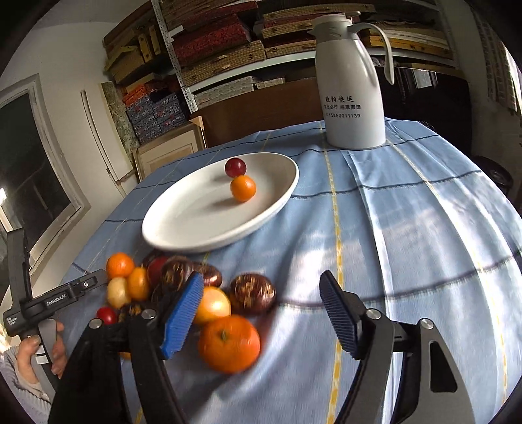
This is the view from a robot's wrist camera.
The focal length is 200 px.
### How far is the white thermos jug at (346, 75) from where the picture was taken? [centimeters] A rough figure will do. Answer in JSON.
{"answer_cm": 28}

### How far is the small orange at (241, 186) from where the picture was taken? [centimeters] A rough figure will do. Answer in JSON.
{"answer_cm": 29}

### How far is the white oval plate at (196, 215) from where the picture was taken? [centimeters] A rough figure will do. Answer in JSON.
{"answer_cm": 31}

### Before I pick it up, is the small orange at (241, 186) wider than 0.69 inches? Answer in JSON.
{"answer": true}

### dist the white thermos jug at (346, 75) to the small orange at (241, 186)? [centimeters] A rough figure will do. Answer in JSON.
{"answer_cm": 29}

